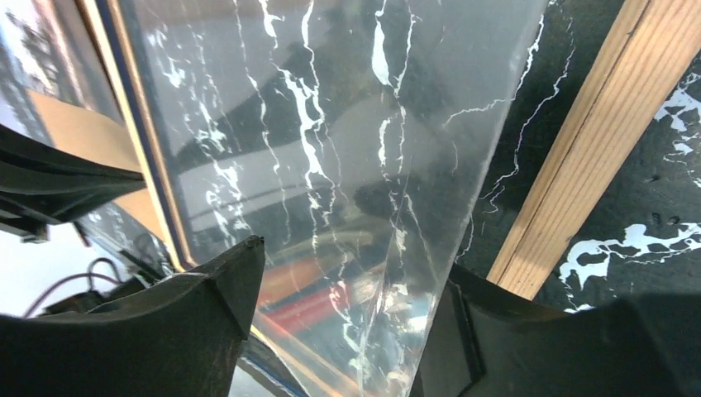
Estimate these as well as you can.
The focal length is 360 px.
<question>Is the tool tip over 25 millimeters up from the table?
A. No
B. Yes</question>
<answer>B. Yes</answer>
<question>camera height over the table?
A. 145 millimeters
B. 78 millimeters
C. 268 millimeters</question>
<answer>A. 145 millimeters</answer>
